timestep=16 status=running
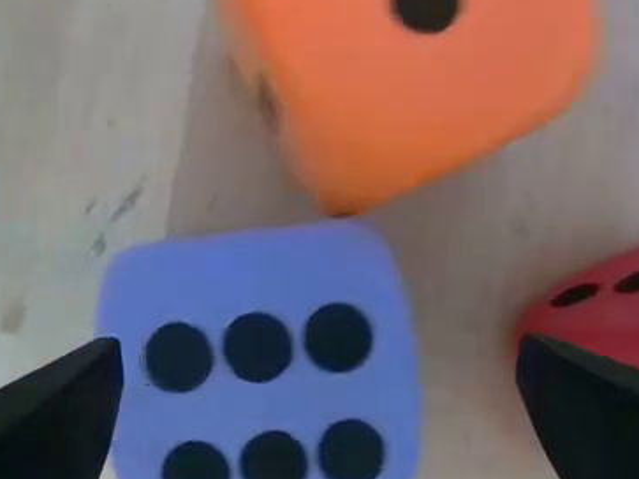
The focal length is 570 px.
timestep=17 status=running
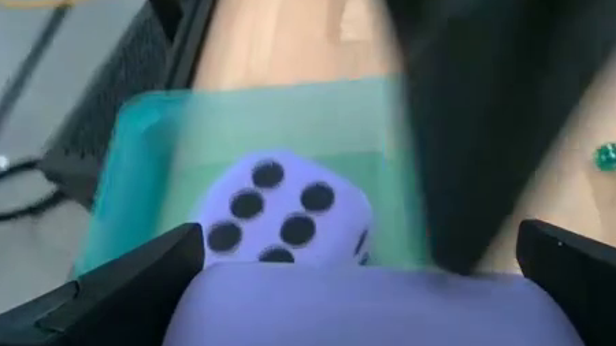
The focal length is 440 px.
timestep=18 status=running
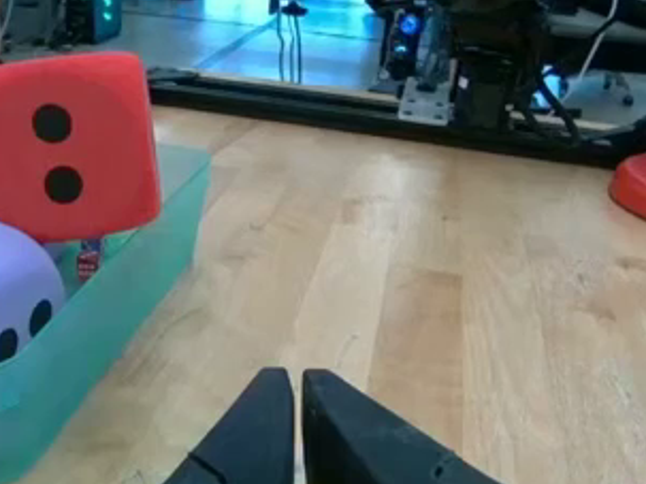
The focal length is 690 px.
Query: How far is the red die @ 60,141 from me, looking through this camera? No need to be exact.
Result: 0.29 m
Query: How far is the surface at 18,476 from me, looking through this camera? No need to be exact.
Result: 0.26 m
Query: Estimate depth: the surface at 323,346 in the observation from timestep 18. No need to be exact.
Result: 0.38 m
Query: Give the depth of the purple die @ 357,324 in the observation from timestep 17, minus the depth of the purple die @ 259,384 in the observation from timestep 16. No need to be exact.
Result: -0.06 m
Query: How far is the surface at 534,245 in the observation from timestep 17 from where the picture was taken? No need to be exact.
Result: 0.10 m
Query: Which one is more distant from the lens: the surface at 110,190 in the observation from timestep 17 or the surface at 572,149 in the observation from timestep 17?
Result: The surface at 572,149 in the observation from timestep 17
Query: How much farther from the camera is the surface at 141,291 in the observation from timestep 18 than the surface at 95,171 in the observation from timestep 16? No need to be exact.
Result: 0.16 m
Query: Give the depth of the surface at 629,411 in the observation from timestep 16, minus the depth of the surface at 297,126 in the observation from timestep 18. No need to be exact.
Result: -0.66 m
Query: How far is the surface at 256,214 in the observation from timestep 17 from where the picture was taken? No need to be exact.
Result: 0.20 m
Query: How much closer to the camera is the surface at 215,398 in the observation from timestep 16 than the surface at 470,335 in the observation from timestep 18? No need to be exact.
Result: 0.28 m
